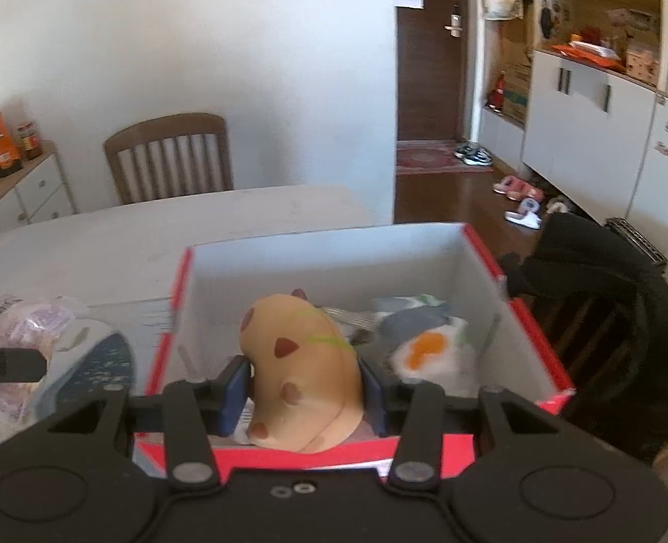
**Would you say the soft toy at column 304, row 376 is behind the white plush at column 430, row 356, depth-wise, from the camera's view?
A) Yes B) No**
B

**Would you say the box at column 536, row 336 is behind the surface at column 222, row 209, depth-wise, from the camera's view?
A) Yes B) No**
B

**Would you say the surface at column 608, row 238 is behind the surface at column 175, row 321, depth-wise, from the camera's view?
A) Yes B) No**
A

